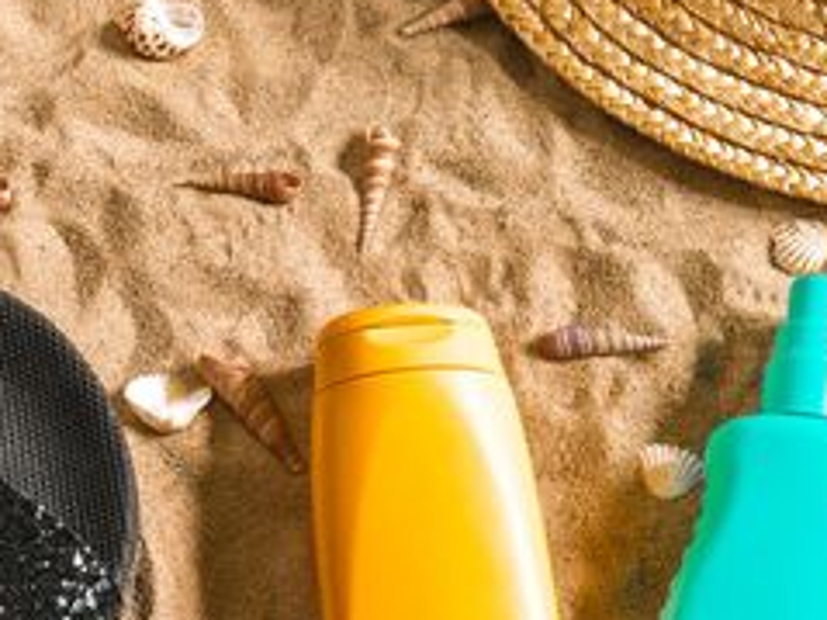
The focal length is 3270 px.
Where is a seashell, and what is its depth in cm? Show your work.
Position in the image: (375, 178)
Opposite edges: (365, 254), (382, 126)
Apparent size = √((382 - 365)² + (254 - 126)²) = 129 px
Real size ≈ 4.0 cm
Depth = focal length × real size / apparent size = 3270 × 4.0 / 129 = 101.4 cm
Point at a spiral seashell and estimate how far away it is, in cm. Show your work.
Position in the image: (593, 344)
Opposite edges: (534, 344), (666, 344)
Apparent size = 666 - 534 = 132 px
Real size ≈ 3.9 cm
Depth = focal length × real size / apparent size = 3270 × 3.9 / 132 = 96.6 cm
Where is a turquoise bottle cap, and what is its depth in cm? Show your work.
Position in the image: (814, 351)
Opposite edges: (807, 413), (821, 275)
Apparent size = √((821 - 807)² + (413 - 275)²) = 139 px
Real size ≈ 3.9 cm
Depth = focal length × real size / apparent size = 3270 × 3.9 / 139 = 91.7 cm
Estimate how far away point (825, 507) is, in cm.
89.4
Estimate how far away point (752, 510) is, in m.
0.901
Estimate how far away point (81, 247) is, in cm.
100.6
